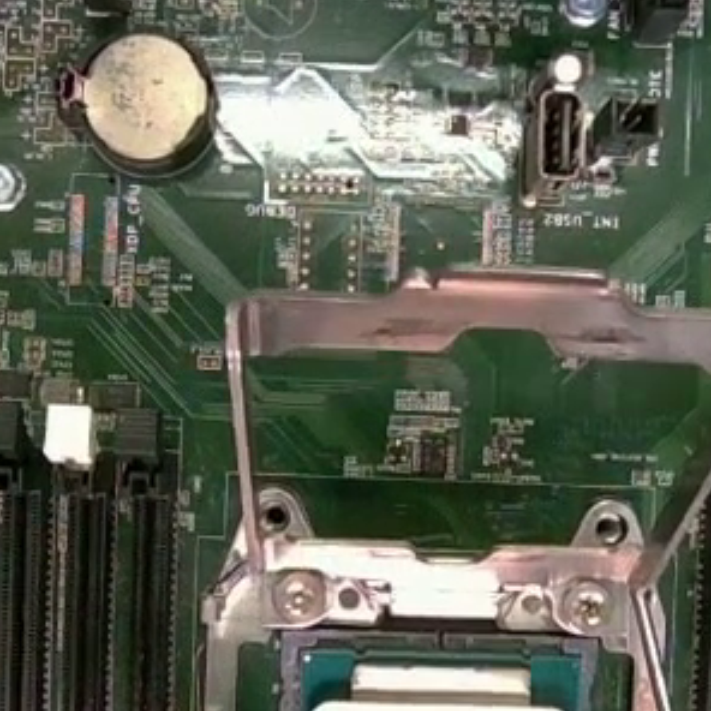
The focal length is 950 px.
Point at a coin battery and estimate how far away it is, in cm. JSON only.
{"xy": [140, 104], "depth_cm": 15.0}
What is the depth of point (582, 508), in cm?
15.9
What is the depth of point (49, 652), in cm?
15.3
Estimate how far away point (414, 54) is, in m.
0.157
